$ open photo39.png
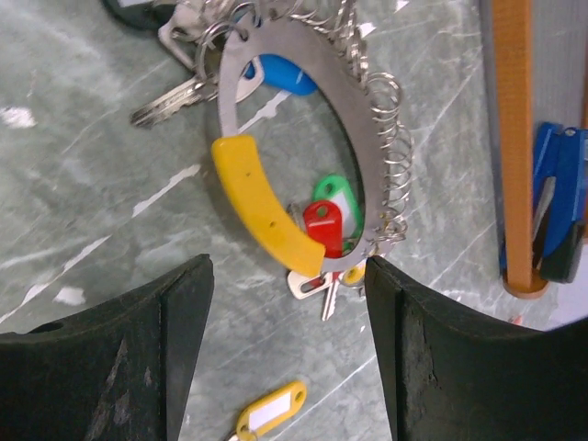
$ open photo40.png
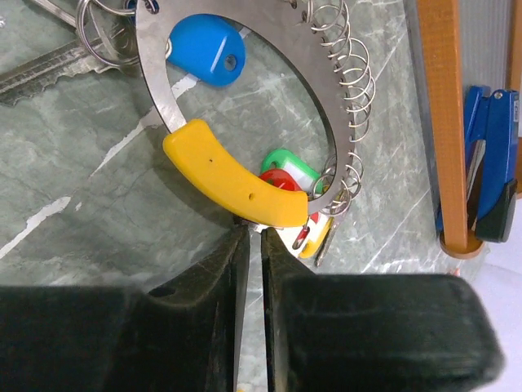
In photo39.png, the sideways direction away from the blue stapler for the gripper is left.
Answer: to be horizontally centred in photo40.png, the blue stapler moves left.
